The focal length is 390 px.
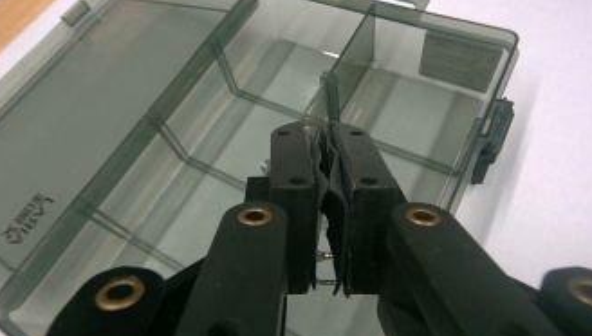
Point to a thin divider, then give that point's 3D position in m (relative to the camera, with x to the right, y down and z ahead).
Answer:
(351, 74), at (0.027, -0.045, 0.192)

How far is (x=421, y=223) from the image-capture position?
3.00 inches

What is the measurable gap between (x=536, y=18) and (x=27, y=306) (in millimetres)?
286

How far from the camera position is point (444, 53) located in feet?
0.610

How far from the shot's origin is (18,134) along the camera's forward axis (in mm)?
228

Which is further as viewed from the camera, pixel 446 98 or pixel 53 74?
pixel 53 74

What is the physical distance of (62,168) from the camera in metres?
0.210

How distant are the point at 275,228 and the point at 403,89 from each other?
156mm

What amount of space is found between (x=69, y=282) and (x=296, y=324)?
4.04 inches

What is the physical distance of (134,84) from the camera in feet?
0.765

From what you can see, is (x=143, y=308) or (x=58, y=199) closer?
(x=143, y=308)

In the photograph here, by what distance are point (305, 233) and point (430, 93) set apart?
0.145 metres

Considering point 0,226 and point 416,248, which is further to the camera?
point 0,226

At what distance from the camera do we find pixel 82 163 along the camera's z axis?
0.689ft

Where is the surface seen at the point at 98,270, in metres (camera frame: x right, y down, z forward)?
(-0.092, 0.048, 0.180)

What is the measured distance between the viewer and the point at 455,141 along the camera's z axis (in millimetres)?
188

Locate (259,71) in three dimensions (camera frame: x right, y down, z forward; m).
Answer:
(-0.022, -0.056, 0.229)

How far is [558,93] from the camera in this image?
0.638 ft
